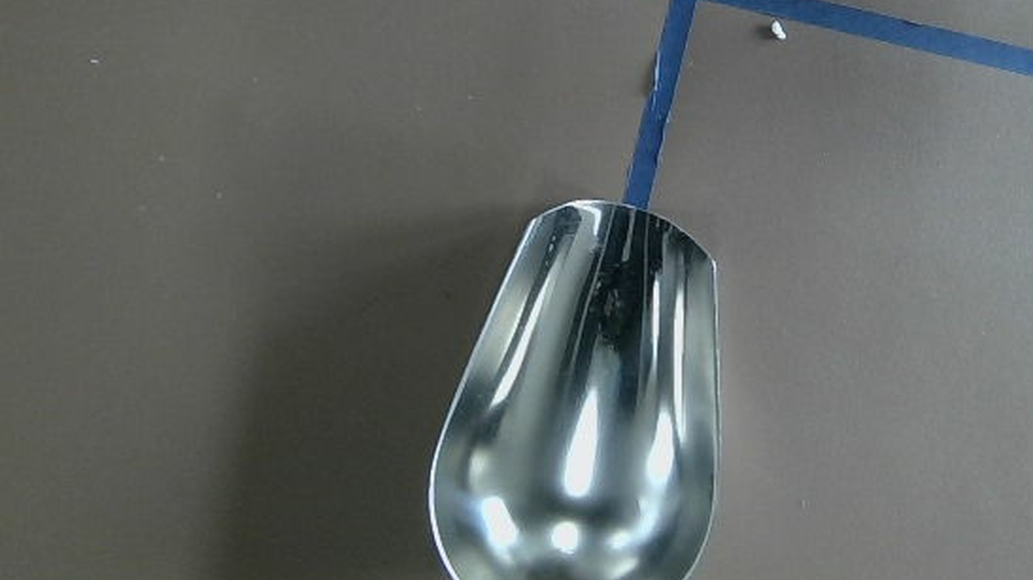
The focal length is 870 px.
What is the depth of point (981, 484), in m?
0.34
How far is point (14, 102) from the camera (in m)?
0.34
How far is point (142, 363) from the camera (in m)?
0.34
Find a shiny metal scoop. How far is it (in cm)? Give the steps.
Position in the image: (576, 452)
Opposite edges: (450, 412), (716, 425)
Size in pixels = √((716 - 450)² + (425 - 412)²) = 266 px
Actual size ≈ 9.6 cm
Distance = focal length · actual size / size in pixels = 870 · 9.6 / 266 = 31.4 cm
